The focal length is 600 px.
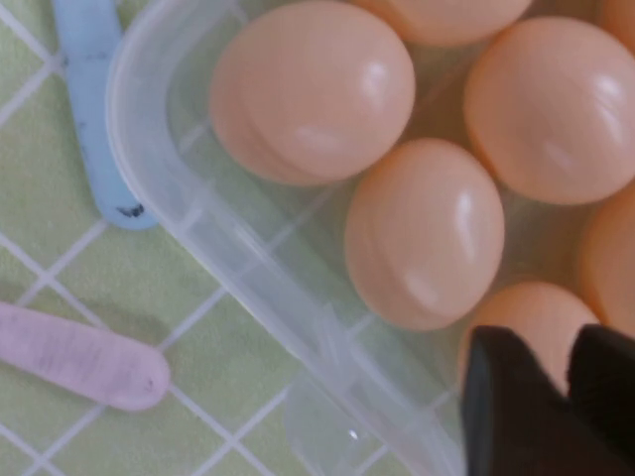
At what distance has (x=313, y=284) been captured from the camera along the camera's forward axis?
0.193 m

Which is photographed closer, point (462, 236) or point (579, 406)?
point (579, 406)

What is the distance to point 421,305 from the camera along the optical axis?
15.6cm

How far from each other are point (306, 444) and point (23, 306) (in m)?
0.101

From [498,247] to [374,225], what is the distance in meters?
0.034

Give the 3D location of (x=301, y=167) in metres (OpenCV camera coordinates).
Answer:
(-0.005, -0.019, 0.148)

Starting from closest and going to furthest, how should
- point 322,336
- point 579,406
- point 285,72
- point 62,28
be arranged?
point 579,406 → point 285,72 → point 62,28 → point 322,336

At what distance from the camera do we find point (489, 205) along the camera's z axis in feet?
0.514

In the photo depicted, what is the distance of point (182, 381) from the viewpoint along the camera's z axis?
7.77 inches

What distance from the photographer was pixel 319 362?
0.657 ft

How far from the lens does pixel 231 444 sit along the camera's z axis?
0.668 feet

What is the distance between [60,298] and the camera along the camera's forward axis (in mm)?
189

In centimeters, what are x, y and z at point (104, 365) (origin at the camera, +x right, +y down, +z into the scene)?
(-6.8, 3.9, 19.2)

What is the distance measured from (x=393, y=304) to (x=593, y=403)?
59 millimetres

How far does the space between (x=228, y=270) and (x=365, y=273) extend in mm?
52

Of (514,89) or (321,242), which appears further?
(321,242)

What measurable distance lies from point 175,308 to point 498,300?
100mm

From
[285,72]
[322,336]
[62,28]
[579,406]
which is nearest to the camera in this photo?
[579,406]

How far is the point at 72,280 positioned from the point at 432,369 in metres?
0.119

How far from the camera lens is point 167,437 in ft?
0.655

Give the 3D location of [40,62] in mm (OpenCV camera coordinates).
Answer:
(-80, -52, 175)

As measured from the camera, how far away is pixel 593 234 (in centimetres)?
18.6
